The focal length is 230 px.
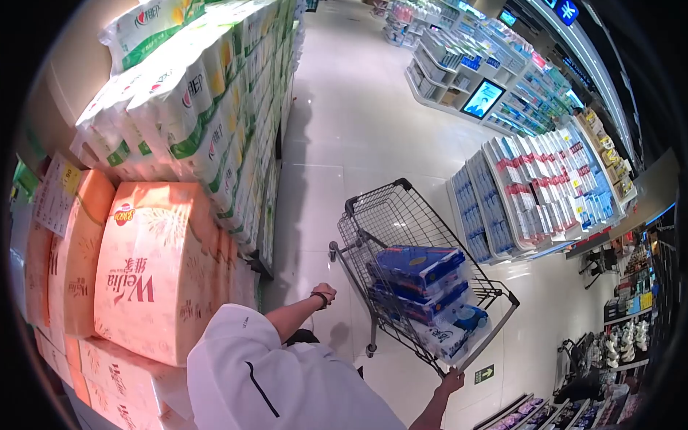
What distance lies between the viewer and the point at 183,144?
0.942ft

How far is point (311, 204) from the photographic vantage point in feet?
5.837

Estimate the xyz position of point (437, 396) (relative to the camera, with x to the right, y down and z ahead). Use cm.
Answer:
(29.4, 57.1, 48.7)

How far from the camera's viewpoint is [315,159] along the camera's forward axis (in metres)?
1.919

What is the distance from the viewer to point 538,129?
8.775 ft

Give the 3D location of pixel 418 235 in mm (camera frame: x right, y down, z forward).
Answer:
(402, 110, 1157)

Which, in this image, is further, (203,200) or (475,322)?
(475,322)

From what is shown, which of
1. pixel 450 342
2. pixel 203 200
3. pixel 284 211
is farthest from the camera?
pixel 284 211

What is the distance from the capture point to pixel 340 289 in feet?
5.104

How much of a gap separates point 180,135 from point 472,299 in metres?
0.947

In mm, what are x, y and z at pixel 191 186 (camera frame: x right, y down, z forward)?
(-287, -57, 351)

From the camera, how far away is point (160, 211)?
0.315 m

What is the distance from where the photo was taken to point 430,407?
45.1 cm

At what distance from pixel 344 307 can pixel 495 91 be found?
11.290ft

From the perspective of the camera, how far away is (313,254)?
1618 mm

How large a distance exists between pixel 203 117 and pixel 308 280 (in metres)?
1.369

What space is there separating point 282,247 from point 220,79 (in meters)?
1.350

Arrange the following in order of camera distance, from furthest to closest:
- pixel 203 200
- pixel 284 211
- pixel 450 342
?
pixel 284 211, pixel 450 342, pixel 203 200

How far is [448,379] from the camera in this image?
54.1 centimetres

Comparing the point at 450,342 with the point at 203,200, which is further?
the point at 450,342

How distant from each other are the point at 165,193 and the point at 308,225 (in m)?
1.384

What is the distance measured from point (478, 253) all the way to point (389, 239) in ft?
3.193

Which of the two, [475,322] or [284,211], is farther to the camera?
[284,211]
